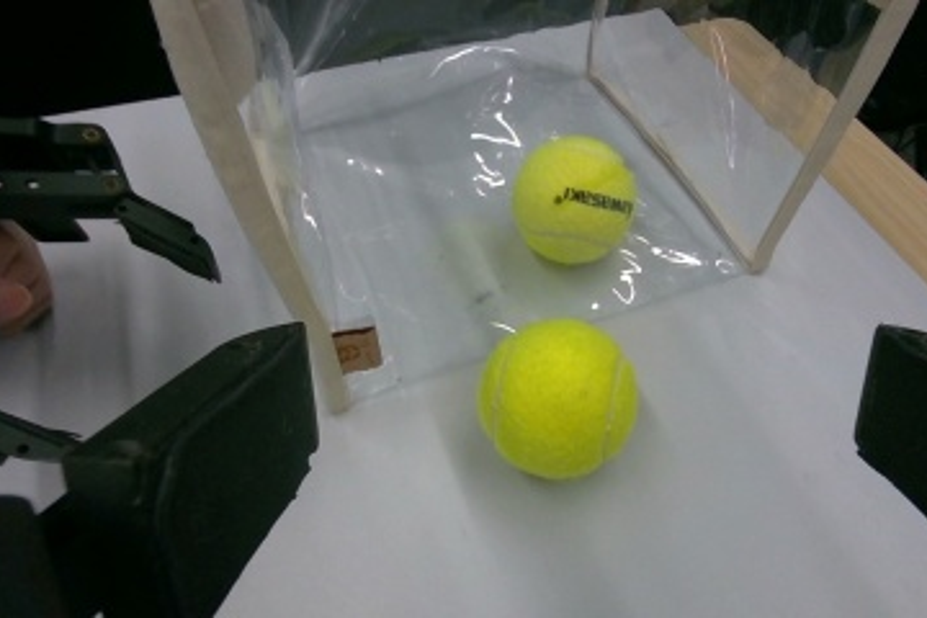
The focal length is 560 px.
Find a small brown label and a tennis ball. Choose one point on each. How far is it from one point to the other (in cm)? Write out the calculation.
Small brown label: at (354, 341), depth ≈ 22.6 cm
Tennis ball: at (560, 379), depth ≈ 20.8 cm
Difference in the image plane ≈ 8.3 cm
Depth difference = 22.6 - 20.8 = 1.8 cm
Distance = √(difference in the image plane² + depth difference²) = √(8.3² + 1.8²) = 8.5 cm
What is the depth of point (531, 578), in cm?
22.9
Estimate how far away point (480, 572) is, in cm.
22.9
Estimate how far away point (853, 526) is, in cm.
24.9
